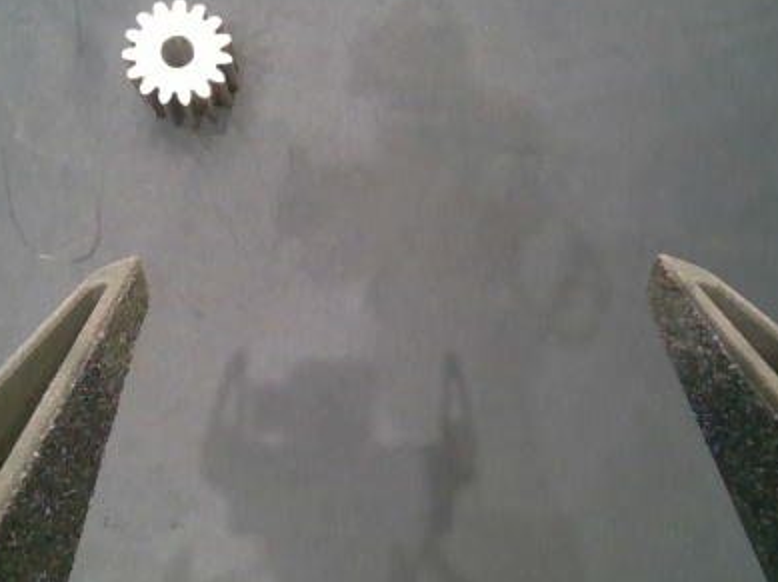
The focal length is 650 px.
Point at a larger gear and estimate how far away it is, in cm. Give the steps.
Position in the image: (183, 69)
Edges: (139, 89), (227, 34)
Apparent size = √((227 − 139)² + (89 − 34)²) = 104 px
True size ≈ 4.8 cm
Depth = focal length × true size / apparent size = 650 × 4.8 / 104 = 30.0 cm
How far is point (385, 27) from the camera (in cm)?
33.2
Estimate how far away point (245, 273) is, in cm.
32.3
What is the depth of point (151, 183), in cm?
32.2
